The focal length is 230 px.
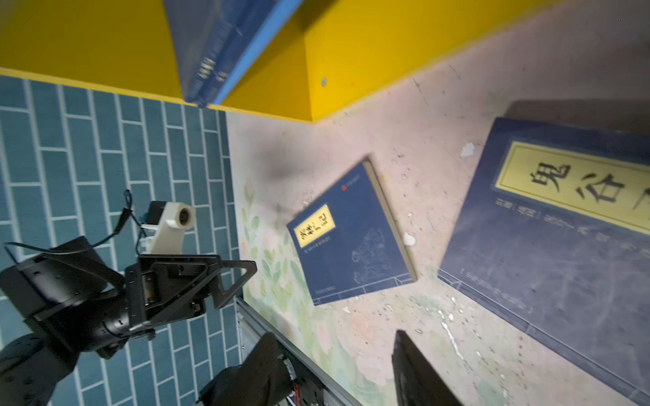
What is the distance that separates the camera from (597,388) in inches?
5.71

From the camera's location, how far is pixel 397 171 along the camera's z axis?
237 mm

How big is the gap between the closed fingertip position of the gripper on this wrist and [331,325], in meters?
0.28

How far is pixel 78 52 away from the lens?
172 millimetres

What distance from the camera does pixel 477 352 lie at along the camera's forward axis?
0.20 metres

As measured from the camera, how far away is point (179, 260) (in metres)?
0.23

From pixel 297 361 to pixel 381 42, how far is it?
1.558ft

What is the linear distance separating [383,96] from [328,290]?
0.24 meters

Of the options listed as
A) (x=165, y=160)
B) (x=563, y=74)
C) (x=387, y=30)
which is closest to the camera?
(x=563, y=74)

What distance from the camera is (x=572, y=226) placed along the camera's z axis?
138 millimetres

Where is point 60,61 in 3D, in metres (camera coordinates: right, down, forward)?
(-0.195, -0.102, 0.166)

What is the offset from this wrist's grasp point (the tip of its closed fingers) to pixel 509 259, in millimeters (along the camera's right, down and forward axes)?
(131, -19, 72)

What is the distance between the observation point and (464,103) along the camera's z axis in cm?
18.6

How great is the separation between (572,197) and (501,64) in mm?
99

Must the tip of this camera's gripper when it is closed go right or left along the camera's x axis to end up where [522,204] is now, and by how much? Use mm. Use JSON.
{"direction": "right", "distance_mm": 131}

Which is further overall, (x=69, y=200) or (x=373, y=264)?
(x=69, y=200)

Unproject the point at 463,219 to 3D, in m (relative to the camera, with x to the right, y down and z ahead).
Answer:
(0.107, 0.005, 0.186)

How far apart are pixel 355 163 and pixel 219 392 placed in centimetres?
39.1

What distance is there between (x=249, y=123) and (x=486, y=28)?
44.0 cm

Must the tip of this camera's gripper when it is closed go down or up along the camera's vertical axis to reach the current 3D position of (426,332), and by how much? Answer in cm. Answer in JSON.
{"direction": "down", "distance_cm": 6.2}

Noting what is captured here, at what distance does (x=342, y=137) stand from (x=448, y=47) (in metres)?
0.14

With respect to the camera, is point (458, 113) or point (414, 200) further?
point (414, 200)

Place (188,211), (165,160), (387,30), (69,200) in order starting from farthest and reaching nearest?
(165,160), (69,200), (188,211), (387,30)

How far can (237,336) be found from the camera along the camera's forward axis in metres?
0.70

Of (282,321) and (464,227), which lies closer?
(464,227)

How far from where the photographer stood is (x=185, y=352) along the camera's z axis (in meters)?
0.60

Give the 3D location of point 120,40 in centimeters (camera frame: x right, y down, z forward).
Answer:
(-17.1, -13.2, 18.7)
